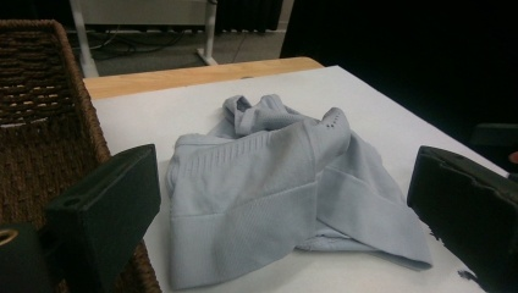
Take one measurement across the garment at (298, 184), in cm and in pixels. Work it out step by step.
True size ≈ 23.5 cm
Endpoints: (169, 196), (390, 176)
Size in pixels = √((390 - 169)² + (196 - 176)²) = 222 px
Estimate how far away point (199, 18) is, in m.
1.74
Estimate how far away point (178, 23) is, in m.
1.69
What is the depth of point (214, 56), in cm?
199.4
